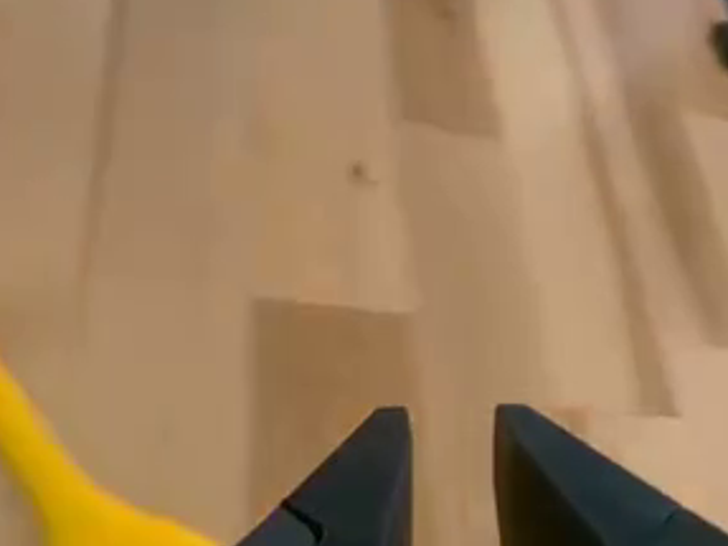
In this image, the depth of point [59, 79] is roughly 24 cm.
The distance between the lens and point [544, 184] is 29 cm.
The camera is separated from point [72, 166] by 22 cm.
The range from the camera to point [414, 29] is 31 cm.
